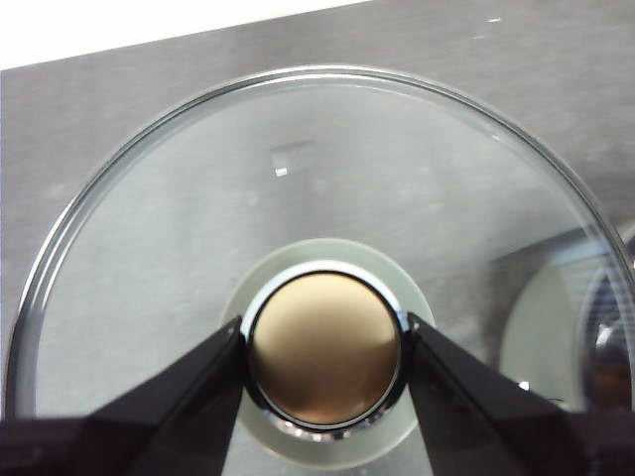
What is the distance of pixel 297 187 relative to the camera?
1.457ft

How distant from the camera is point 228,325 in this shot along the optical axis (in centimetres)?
11.9

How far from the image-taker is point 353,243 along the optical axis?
129 mm

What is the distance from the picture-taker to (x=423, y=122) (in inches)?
18.08

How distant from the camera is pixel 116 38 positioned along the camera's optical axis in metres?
0.48

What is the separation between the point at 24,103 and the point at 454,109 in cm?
49.5

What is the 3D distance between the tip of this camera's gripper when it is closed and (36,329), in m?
0.11

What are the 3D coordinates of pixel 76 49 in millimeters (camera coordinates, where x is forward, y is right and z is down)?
(487, -267, -204)

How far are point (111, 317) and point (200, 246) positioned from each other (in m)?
0.10

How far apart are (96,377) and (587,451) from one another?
0.43 meters

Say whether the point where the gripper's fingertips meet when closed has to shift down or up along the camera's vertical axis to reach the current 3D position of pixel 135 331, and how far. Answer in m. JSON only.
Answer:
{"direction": "down", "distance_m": 0.057}

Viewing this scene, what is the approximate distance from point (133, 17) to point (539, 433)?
520 millimetres

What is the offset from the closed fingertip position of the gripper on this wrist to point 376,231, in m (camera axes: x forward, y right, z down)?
(0.294, 0.049, -0.034)

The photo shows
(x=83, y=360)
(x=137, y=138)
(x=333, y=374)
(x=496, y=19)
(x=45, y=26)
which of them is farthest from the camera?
(x=496, y=19)

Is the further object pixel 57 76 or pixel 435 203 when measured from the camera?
pixel 57 76

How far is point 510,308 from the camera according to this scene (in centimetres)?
40.2

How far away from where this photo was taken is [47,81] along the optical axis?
0.49 m

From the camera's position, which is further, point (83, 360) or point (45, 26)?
point (45, 26)

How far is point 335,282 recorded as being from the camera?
0.12 meters

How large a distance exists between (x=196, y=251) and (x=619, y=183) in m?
0.40

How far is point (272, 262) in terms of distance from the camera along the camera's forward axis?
5.10 inches

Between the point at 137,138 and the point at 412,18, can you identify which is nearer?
the point at 137,138

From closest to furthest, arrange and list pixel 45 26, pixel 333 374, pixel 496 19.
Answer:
1. pixel 333 374
2. pixel 45 26
3. pixel 496 19

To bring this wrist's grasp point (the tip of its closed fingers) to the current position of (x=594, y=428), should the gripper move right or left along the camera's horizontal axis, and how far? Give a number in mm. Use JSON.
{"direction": "right", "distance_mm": 33}

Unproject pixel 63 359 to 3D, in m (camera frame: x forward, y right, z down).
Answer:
(0.405, -0.233, 0.108)

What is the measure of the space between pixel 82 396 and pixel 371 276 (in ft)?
1.24

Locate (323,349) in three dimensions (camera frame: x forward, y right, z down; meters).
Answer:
(0.111, 0.000, 0.027)
